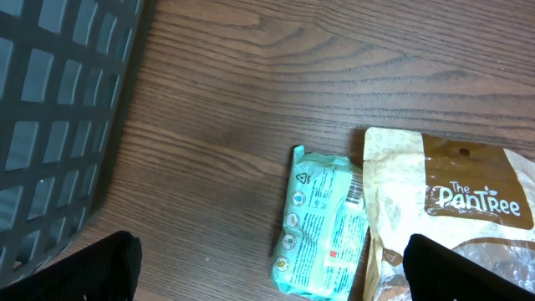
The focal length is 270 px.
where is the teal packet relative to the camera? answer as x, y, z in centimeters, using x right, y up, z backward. (4.3, -7.7, -22.6)
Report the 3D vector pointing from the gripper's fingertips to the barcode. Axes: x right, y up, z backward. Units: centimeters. (7.2, -0.7, -13.2)
